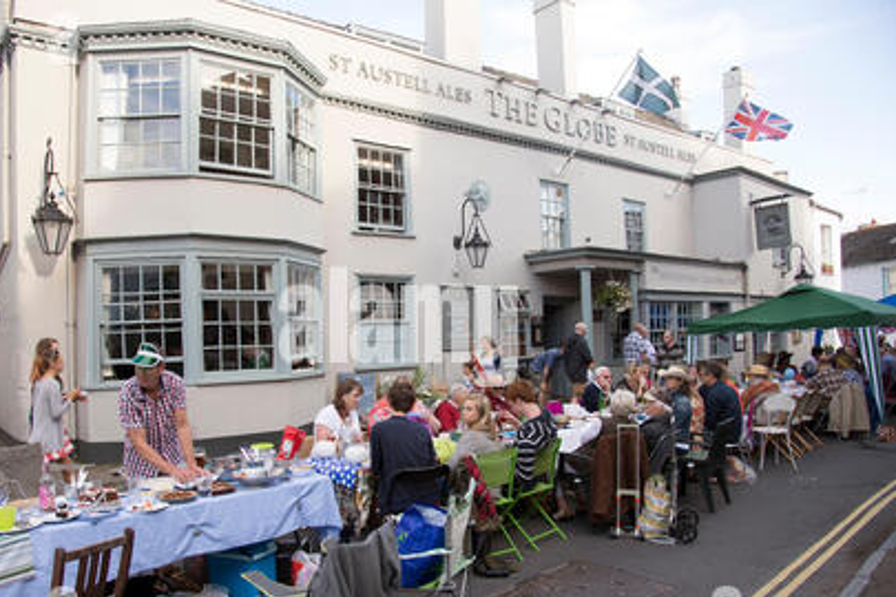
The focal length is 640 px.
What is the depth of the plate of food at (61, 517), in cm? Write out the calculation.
Opposite edges: (42, 518), (81, 514)
True span ≈ 25.9 cm
Apparent span = √((81 - 42)² + (518 - 514)²) = 39 px
Depth = focal length · true span / apparent span = 640 · 25.9 / 39 = 425.0 cm
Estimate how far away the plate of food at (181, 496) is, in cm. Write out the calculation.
Opposite edges: (159, 498), (197, 494)
True span ≈ 27.3 cm
Apparent span = √((197 - 159)² + (498 - 494)²) = 38 px
Depth = focal length · true span / apparent span = 640 · 27.3 / 38 = 459.8 cm
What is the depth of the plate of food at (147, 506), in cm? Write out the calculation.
Opposite edges: (125, 507), (168, 506)
True span ≈ 29.6 cm
Apparent span = √((168 - 125)² + (507 - 506)²) = 43 px
Depth = focal length · true span / apparent span = 640 · 29.6 / 43 = 440.6 cm
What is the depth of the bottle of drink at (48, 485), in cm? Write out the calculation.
Opposite edges: (49, 465), (46, 511)
True span ≈ 31.6 cm
Apparent span = √((49 - 46)² + (511 - 465)²) = 46 px
Depth = focal length · true span / apparent span = 640 · 31.6 / 46 = 439.7 cm
